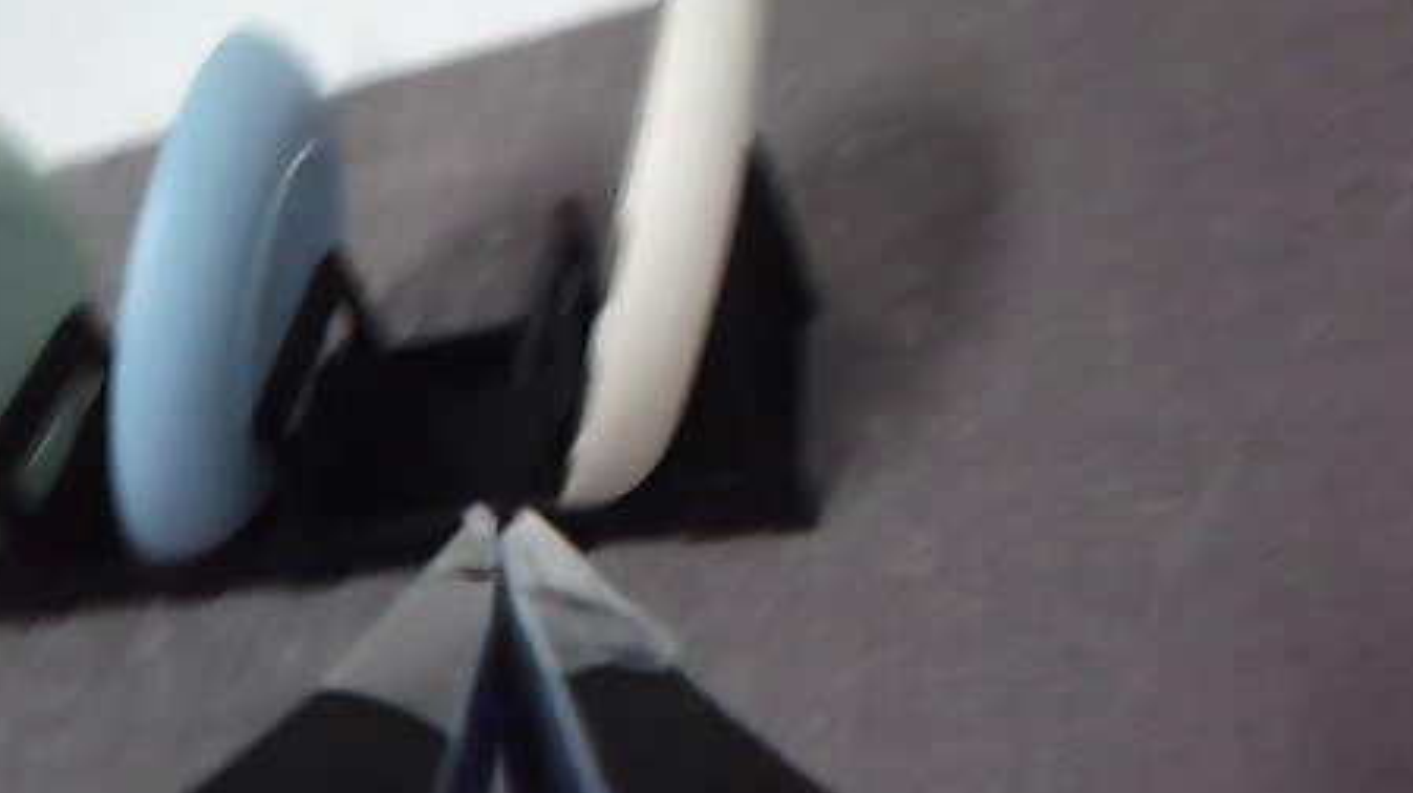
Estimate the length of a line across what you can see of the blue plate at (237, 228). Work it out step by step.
Physical size ≈ 18.2 cm
Edges: (149, 561), (286, 51)
Apparent size = √((286 − 149)² + (561 − 51)²) = 528 px
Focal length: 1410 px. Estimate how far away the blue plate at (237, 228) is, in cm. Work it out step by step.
Distance from the camera = focal length × physical size ÷ apparent size = 1410 × 18.2 ÷ 528 = 48.6 cm
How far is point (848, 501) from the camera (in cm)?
46.5
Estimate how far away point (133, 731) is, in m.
0.513
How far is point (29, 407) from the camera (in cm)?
58.2
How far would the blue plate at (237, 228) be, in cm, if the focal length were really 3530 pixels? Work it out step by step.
Distance from the camera = focal length × physical size ÷ apparent size = 3530 × 18.2 ÷ 528 = 121.7 cm
